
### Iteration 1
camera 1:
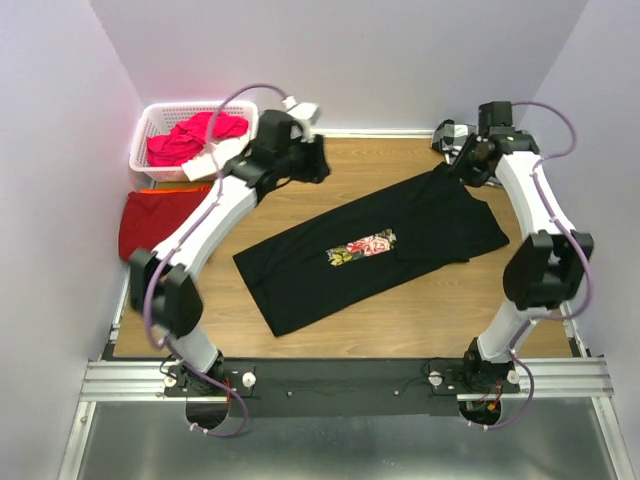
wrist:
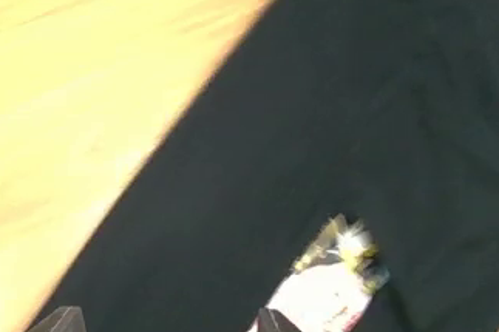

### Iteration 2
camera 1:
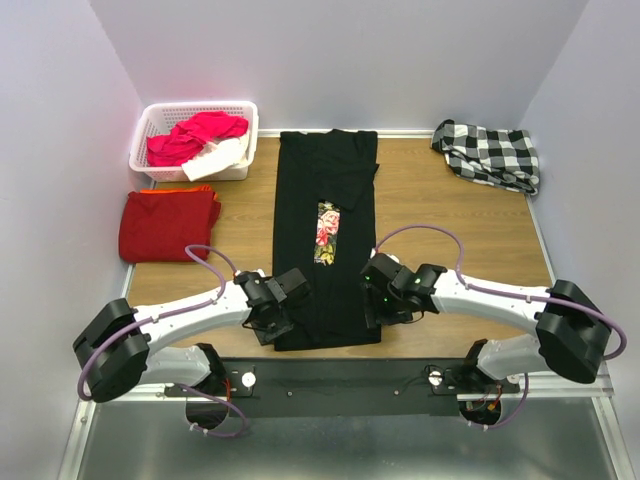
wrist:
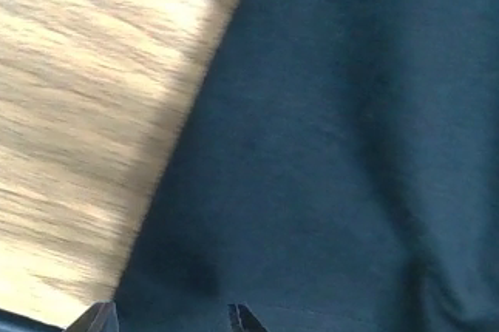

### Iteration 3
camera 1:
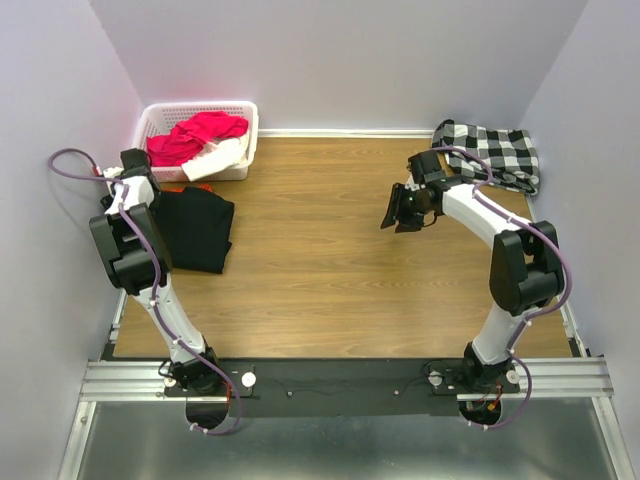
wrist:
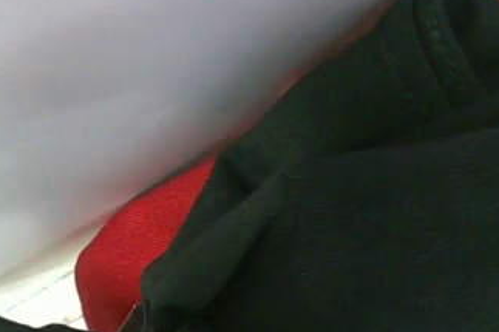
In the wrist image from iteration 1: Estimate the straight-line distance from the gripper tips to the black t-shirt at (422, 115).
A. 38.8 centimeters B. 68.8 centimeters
A
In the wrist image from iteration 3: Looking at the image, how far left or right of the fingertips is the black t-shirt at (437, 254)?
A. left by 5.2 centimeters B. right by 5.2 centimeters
B
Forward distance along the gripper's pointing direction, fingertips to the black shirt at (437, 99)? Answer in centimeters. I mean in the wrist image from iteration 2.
2.5 centimeters.
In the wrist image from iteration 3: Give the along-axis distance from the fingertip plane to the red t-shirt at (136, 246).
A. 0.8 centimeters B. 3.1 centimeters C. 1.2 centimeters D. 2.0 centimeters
B
